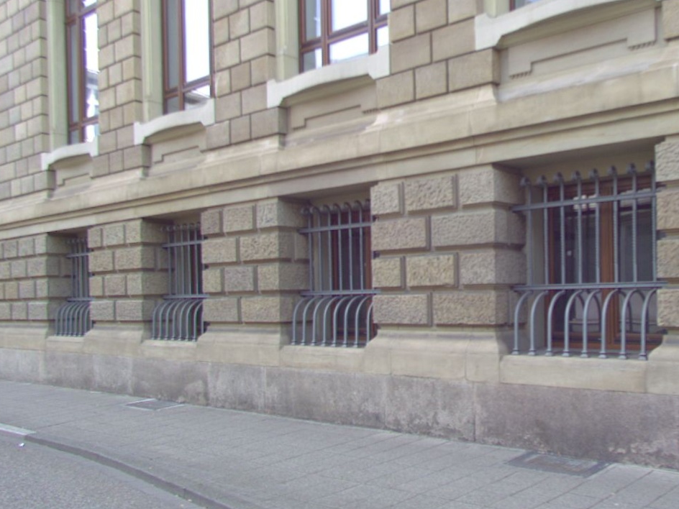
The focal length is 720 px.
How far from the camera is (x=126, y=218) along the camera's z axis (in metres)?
11.8

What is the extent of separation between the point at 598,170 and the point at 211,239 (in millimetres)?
5537

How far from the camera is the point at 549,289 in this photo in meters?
7.15

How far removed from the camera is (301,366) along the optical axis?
28.0 feet

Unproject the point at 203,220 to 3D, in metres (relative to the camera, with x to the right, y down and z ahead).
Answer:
(-1.82, -0.44, 10.25)

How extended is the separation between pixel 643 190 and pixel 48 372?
10.9 m

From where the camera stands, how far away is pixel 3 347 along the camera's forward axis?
14764 mm

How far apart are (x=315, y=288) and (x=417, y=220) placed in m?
2.41

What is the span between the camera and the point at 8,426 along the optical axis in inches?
374

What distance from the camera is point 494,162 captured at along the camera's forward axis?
271 inches

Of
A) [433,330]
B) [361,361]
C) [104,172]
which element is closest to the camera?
[433,330]

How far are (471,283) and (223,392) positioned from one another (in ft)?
13.8

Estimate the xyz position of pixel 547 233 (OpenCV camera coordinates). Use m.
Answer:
(1.98, -0.20, 6.69)

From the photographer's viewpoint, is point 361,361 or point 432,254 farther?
point 361,361

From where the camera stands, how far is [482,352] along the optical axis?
672 centimetres

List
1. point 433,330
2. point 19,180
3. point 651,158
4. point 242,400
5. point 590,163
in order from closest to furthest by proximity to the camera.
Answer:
point 651,158, point 590,163, point 433,330, point 242,400, point 19,180

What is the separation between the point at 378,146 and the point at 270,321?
8.88 ft

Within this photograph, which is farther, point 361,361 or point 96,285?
point 96,285

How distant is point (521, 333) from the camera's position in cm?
670

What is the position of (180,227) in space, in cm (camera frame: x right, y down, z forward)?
(-230, -37, 1108)

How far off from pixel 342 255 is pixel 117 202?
13.4 ft

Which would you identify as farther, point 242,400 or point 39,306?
point 39,306

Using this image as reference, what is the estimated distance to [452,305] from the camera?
715cm
